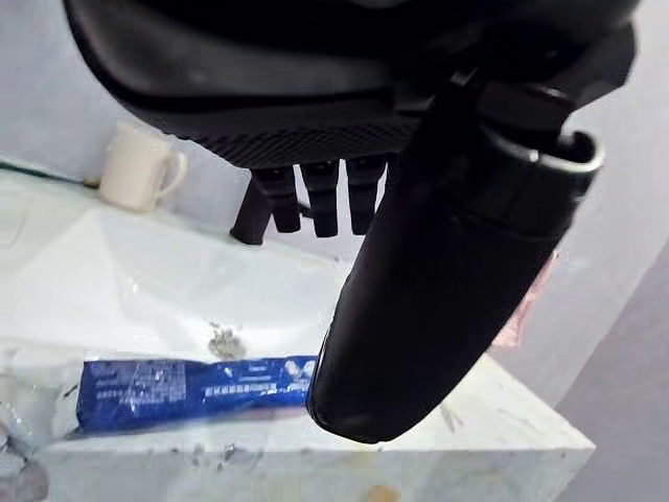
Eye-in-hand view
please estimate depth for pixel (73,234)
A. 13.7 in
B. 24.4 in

A

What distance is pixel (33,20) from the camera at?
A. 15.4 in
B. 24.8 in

A

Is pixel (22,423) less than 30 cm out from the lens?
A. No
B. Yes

B

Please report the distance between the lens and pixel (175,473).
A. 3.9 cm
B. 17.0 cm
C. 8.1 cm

B

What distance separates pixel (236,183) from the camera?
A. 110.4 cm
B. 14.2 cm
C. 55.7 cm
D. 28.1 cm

C

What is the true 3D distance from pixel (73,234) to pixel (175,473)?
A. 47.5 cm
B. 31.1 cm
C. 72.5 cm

B

